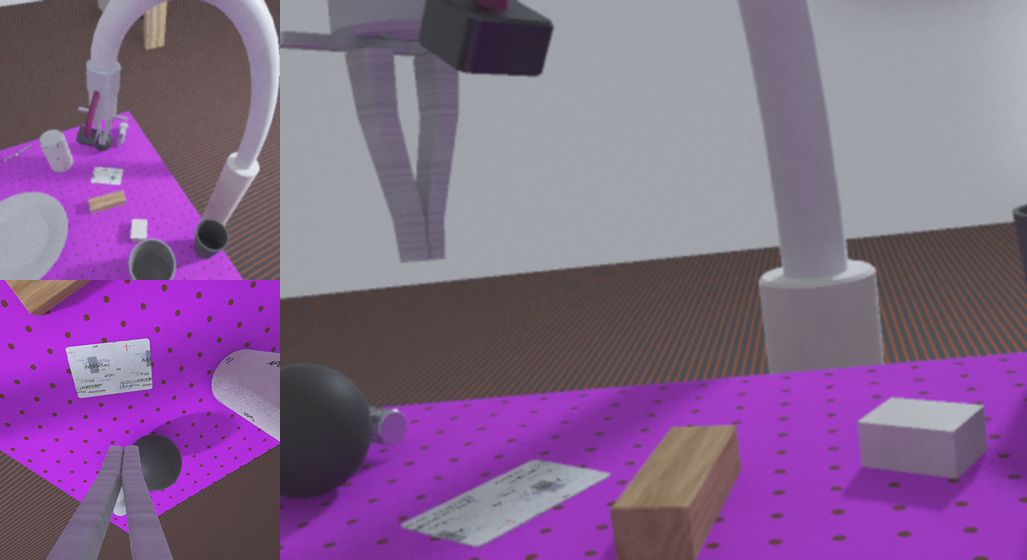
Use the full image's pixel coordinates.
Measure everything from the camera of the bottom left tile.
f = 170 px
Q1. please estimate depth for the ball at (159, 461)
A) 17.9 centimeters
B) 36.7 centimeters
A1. A)

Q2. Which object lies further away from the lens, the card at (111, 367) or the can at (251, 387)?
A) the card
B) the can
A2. A)

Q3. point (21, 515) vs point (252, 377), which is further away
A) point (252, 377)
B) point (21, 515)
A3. B)

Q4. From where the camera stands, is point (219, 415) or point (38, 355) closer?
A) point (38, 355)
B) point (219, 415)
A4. A)

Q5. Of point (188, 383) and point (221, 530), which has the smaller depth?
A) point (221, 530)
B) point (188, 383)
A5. B)

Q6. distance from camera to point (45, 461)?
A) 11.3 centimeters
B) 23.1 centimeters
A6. B)

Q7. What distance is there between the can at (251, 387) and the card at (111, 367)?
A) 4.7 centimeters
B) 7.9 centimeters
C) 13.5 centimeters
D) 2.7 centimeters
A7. C)

